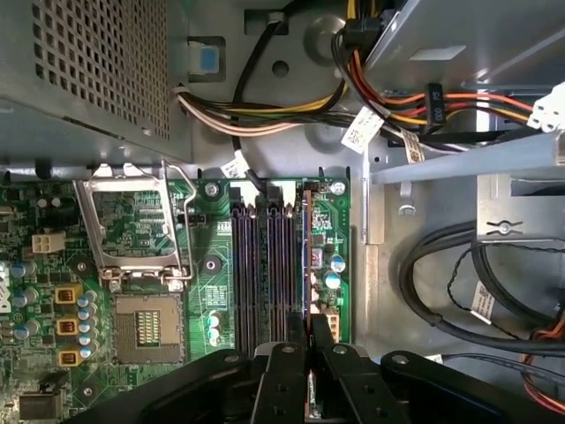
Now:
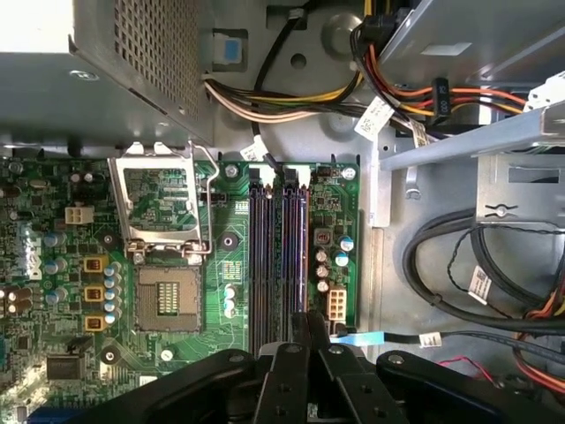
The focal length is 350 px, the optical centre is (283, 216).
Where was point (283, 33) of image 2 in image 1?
[263, 38]
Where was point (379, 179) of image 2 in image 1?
[371, 193]
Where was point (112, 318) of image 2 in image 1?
[88, 352]
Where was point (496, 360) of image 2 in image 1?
[503, 384]
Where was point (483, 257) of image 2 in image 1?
[485, 274]
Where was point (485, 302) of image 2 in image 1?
[489, 322]
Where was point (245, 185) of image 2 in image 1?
[227, 205]
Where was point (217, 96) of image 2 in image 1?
[192, 110]
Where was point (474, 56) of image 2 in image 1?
[469, 59]
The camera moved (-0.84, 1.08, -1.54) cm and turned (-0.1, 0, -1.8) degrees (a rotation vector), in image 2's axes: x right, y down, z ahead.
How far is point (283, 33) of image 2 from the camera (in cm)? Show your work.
Match in image 1: (263, 38)
Lens distortion: small
Without the rotation = (263, 38) rotated by (0.1, 0, 1.8) degrees = (269, 37)
Disparity in x = 269 − 283 = -14 px
Pixels from centre = 269 − 283 = -14 px
Depth = (focal length × move right − pixels from centre × move ahead) ÷ disparity = (350 × (-0.84) − (-14) × (-1.54)) ÷ (-14) = (-294 − 21.56) ÷ (-14) = -315.56 ÷ (-14) = 22.5 cm
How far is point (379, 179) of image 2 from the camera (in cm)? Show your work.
Match in image 1: (371, 193)
Lens distortion: small
Without the rotation = (371, 193) rotated by (0.1, 0, 1.8) degrees = (372, 195)
Disparity in y = 195 − 179 = 16 px
Pixels from centre = 195 − 216 = -21 px
Depth = (focal length × move down − pixels from centre × move ahead) ÷ disparity = (350 × 1.08 − (-21) × (-1.54)) ÷ 16 = (378 − 32.34) ÷ 16 = 345.66 ÷ 16 = 21.6 cm
